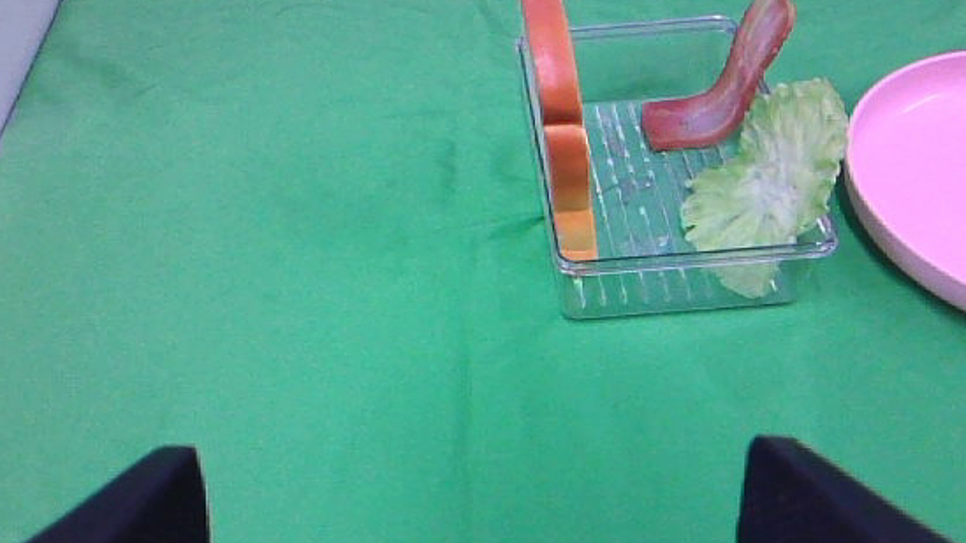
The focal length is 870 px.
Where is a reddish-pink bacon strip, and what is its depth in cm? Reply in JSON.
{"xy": [694, 120], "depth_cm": 53.7}
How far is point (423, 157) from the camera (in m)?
0.53
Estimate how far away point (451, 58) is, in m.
0.60
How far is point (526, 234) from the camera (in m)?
0.49
